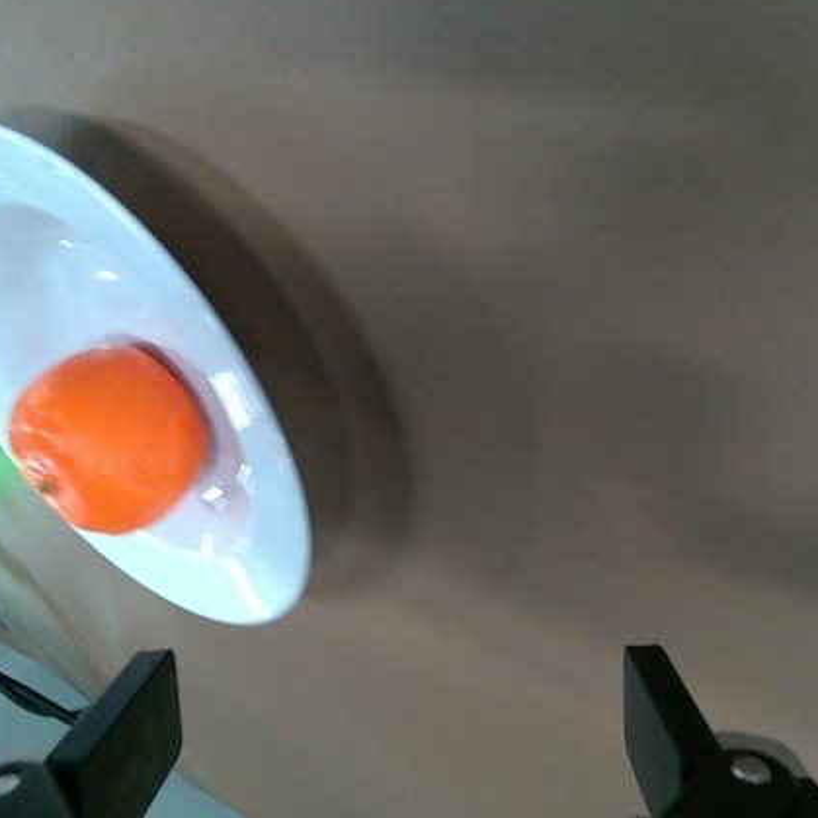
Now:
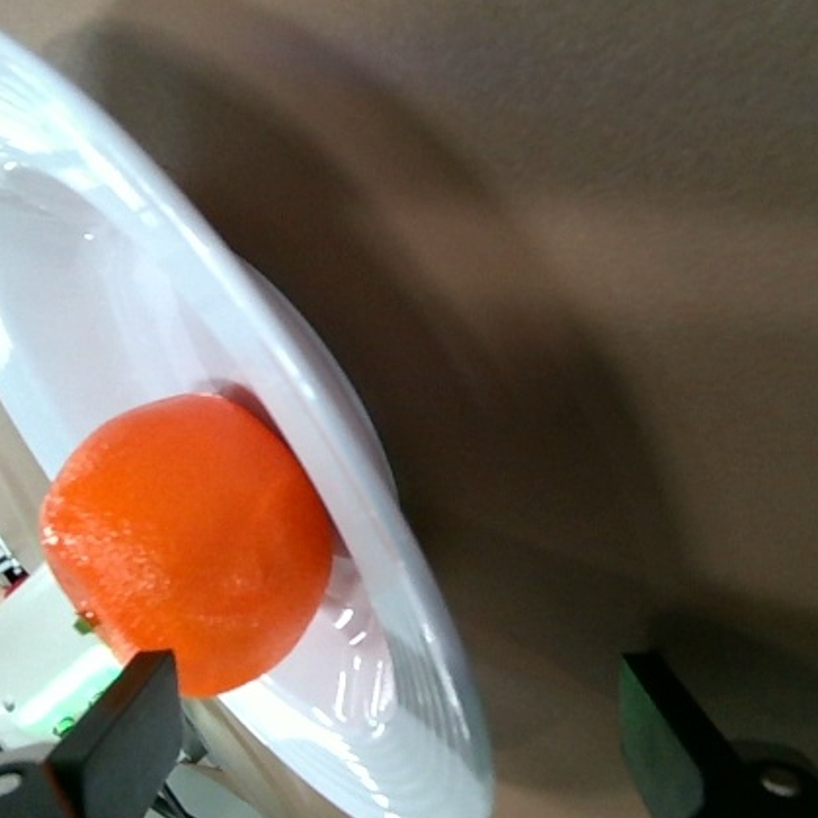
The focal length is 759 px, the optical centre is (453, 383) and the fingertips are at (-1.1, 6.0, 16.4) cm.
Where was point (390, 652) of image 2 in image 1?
[250, 511]
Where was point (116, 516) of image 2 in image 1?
[84, 424]
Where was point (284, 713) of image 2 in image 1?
[154, 555]
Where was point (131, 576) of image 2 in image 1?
[94, 461]
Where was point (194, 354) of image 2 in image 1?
[116, 323]
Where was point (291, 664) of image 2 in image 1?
[172, 524]
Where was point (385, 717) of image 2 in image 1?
[240, 552]
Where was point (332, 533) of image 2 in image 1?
[211, 443]
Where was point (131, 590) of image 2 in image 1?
[94, 470]
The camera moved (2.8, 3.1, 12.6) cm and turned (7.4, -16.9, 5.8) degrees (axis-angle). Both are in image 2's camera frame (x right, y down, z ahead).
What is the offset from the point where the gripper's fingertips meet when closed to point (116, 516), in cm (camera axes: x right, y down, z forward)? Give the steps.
Same point in image 1: (84, 424)
Lens distortion: small
With the camera's turn undone = (84, 424) rotated by (-7.4, 16.9, -5.8) degrees = (339, 540)
Parallax in x = 339 − 116 = 223 px
Pixels from centre = 339 − 453 = -114 px
Depth = (focal length × move right − pixels from centre × move ahead) ÷ parallax = (759 × 2.8 − (-114) × 12.6) ÷ 223 = (2125.2 − (-1436.4)) ÷ 223 = 3561.6 ÷ 223 = 16.0 cm
Right of the camera = (x − centre x) × depth ÷ focal length = (116 − 453) × 16.0 ÷ 759 = -7.1 cm
Down from the camera = (y − centre y) × depth ÷ focal length = (516 − 383) × 16.0 ÷ 759 = 2.8 cm
Offset = (right, down, depth) − fingertips = (-7.1, 2.8, 16.0) − (-1.1, 6.0, 16.4) = (-6.0, -3.2, -0.4) cm
Between the fingers? no
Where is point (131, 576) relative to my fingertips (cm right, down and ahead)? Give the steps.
Same point in image 1: (94, 461)
Lens distortion: small
With the camera's turn undone = (94, 461) rotated by (-7.4, 16.9, -5.8) degrees = (349, 574)
Parallax in x = 349 − 131 = 218 px
Pixels from centre = 349 − 453 = -104 px
Depth = (focal length × move right − pixels from centre × move ahead) ÷ parallax = (759 × 2.8 − (-104) × 12.6) ÷ 218 = (2125.2 − (-1310.4)) ÷ 218 = 3435.6 ÷ 218 = 15.8 cm
Right of the camera = (x − centre x) × depth ÷ focal length = (131 − 453) × 15.8 ÷ 759 = -6.7 cm
Down from the camera = (y − centre y) × depth ÷ focal length = (576 − 383) × 15.8 ÷ 759 = 4.0 cm
Offset = (right, down, depth) − fingertips = (-6.7, 4.0, 15.8) − (-1.1, 6.0, 16.4) = (-5.6, -2.0, -0.6) cm
Between the fingers? no
